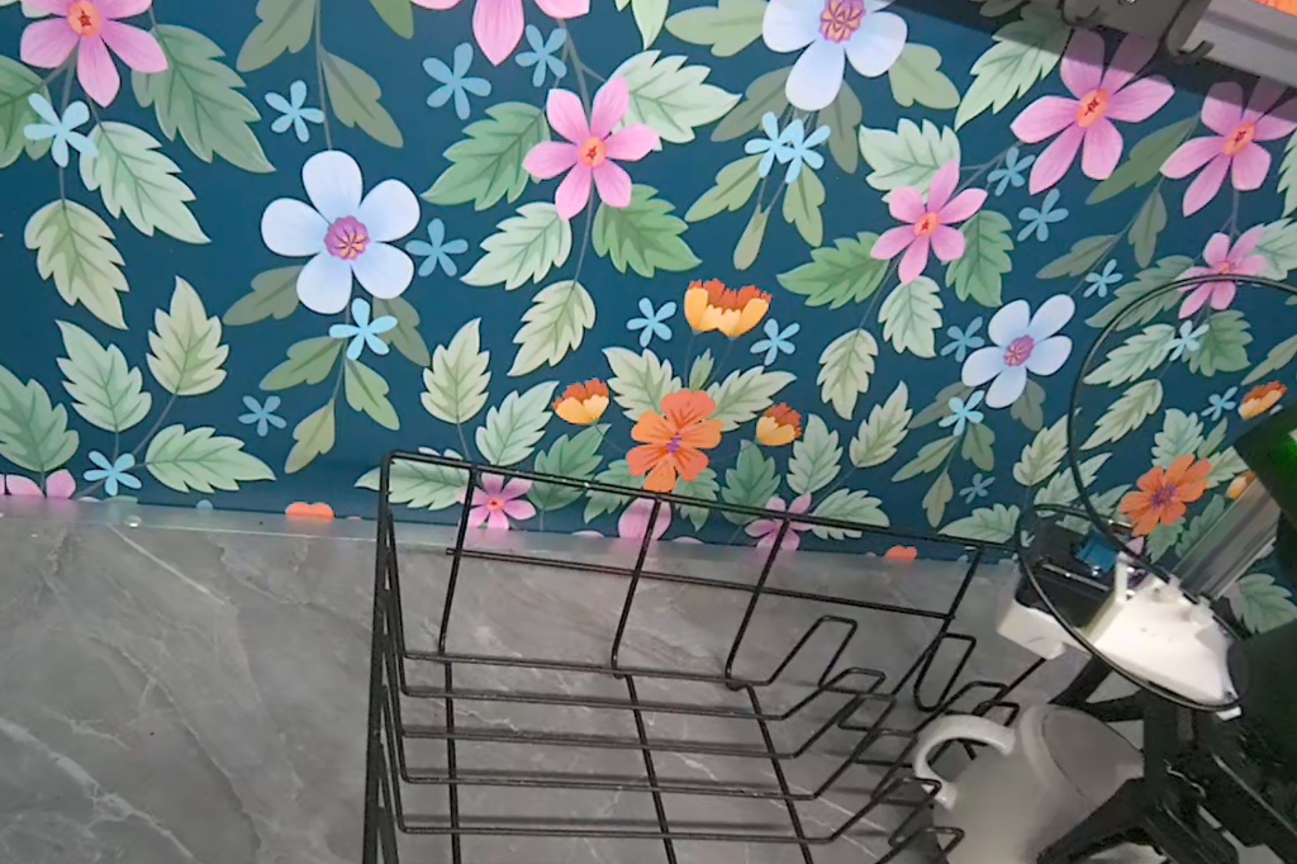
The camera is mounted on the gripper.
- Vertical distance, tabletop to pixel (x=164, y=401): 6 cm.
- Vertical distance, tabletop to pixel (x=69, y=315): 11 cm.
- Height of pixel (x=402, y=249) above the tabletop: 18 cm.
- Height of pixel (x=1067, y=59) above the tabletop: 35 cm.
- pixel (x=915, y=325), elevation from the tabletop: 18 cm.
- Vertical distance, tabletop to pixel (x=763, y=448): 7 cm.
